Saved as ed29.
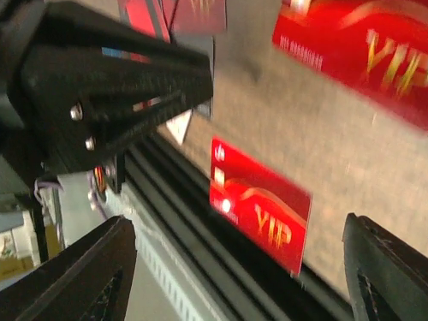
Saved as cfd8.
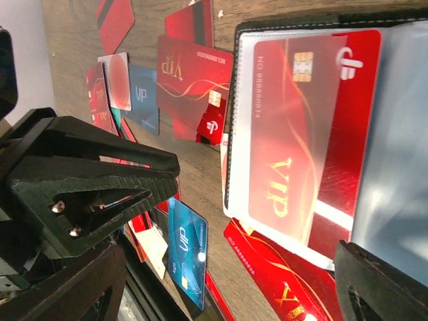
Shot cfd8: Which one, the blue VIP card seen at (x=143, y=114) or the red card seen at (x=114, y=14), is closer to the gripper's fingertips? blue VIP card
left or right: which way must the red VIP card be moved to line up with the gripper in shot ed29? right
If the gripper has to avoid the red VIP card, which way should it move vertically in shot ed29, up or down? down
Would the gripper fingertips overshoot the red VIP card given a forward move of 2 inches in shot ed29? nope
